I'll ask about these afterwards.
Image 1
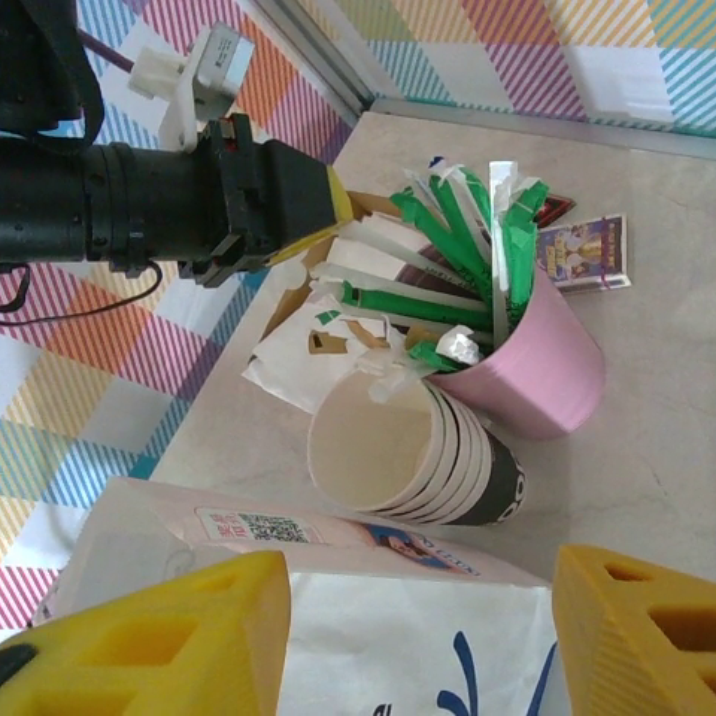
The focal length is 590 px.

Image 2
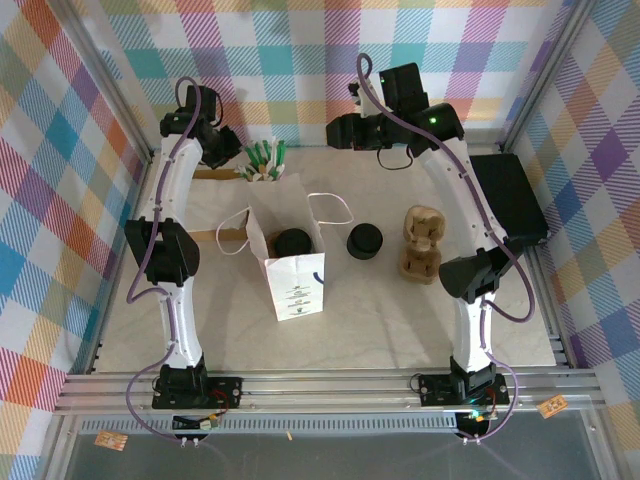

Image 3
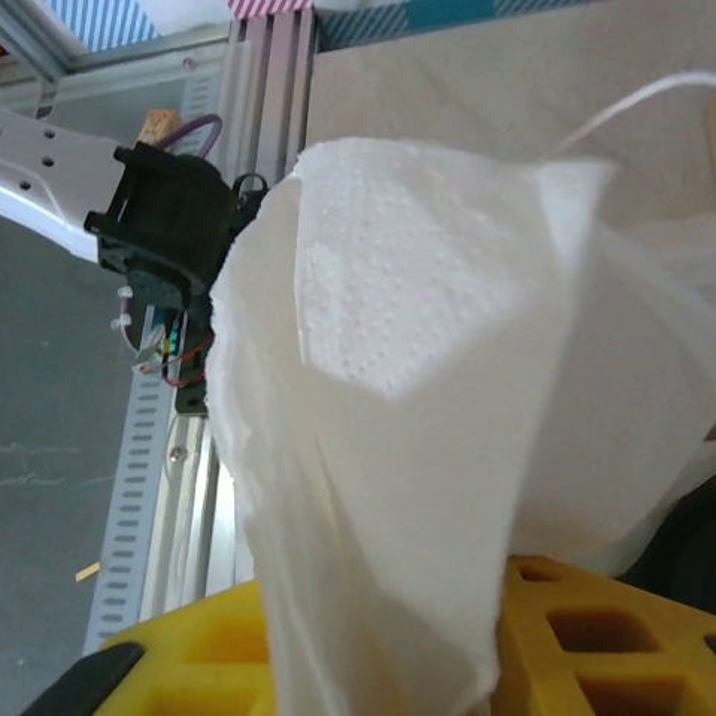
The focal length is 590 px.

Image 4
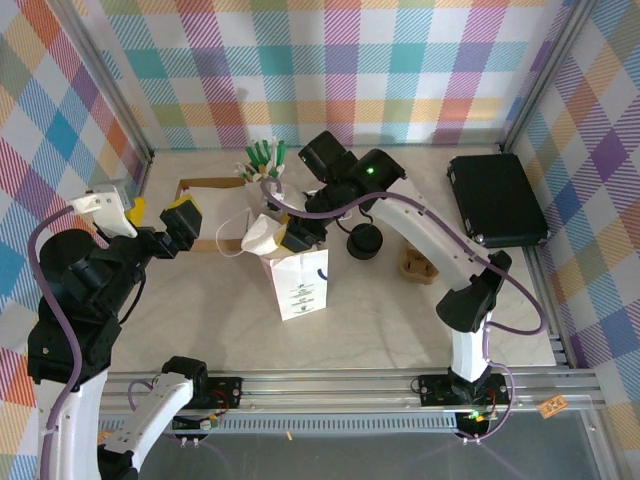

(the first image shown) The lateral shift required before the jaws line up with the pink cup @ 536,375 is 3 in right.
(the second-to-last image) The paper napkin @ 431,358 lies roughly 2 in from the fingertips.
